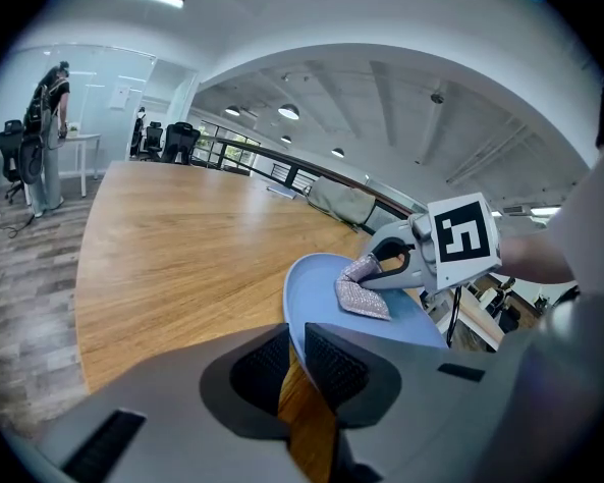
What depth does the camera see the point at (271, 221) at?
Approx. 375 millimeters.
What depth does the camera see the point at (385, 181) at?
Approx. 4918 millimeters.
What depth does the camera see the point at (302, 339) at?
Approx. 126 millimeters.
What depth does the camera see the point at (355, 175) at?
Approx. 5367 millimeters.
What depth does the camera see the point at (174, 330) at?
Approx. 88 millimeters.
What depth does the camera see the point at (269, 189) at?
Approx. 739 millimeters.
